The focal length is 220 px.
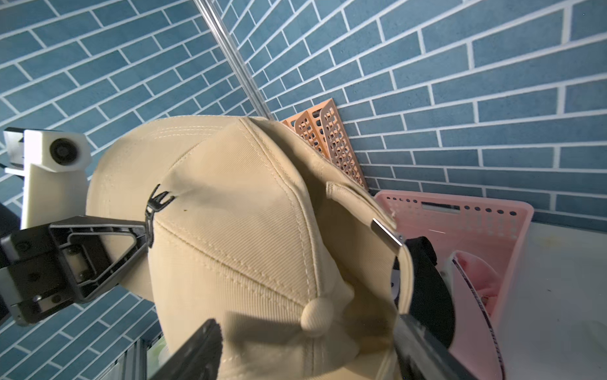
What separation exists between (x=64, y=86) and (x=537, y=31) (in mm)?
897

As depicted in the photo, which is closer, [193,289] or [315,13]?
[193,289]

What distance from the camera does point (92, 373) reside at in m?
0.600

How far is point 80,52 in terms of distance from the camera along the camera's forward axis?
1.787 ft

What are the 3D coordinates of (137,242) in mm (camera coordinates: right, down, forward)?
(-132, 39, 173)

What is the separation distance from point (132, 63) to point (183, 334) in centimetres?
74.3

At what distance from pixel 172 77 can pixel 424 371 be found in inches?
32.09

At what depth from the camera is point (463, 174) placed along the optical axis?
1.480 feet

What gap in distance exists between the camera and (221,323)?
0.097 metres

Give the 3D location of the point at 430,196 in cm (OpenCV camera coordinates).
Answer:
(25.1, 1.3, 43.8)

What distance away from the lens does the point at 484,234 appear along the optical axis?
392mm

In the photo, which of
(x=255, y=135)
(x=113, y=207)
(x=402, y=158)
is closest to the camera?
(x=255, y=135)

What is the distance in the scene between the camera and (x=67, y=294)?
0.166m

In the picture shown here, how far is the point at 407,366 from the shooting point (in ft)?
0.260

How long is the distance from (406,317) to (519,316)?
1.188ft

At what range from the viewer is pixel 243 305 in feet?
0.309

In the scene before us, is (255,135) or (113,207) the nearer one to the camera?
(255,135)

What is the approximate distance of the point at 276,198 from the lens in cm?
12.3

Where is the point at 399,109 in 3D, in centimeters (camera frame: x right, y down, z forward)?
(19.9, -15.5, 46.5)

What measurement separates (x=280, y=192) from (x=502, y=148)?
431mm

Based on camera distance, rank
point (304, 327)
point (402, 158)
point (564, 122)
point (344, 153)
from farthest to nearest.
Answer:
point (344, 153) > point (402, 158) > point (564, 122) > point (304, 327)

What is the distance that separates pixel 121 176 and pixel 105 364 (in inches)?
29.98

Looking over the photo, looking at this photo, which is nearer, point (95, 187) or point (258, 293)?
point (258, 293)
